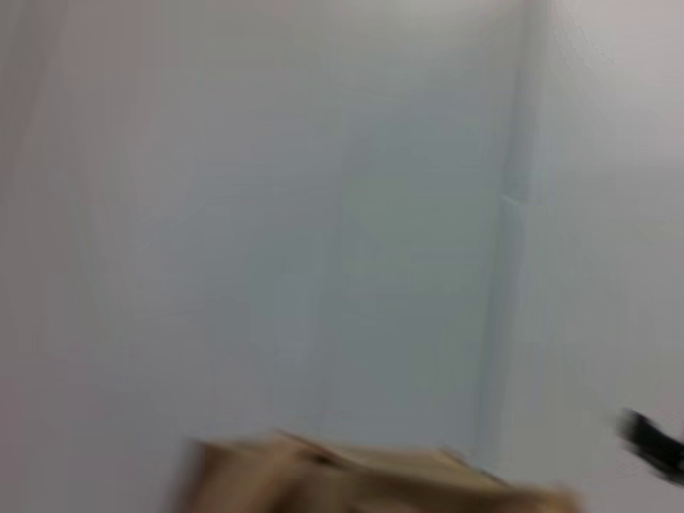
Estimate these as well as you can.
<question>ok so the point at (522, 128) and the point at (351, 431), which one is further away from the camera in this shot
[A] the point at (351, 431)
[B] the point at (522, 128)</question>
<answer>[B]</answer>
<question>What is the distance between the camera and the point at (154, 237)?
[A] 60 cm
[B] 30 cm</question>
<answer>[A]</answer>
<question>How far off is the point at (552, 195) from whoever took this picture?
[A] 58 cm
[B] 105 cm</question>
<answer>[B]</answer>
